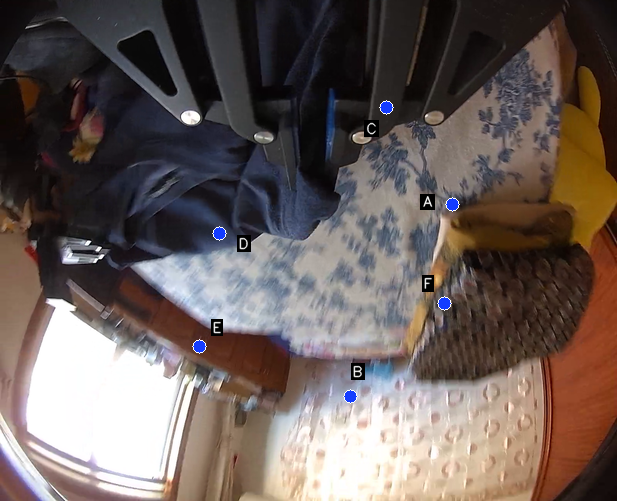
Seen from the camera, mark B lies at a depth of 175.8 cm.
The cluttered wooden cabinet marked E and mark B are 133.7 cm apart.
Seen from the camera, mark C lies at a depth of 6.0 cm.
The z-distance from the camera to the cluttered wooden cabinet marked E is 139.5 cm.
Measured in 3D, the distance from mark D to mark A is 22.8 cm.
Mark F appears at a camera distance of 19.7 cm.
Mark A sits 19.5 cm from the camera.
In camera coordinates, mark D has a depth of 21.9 cm.
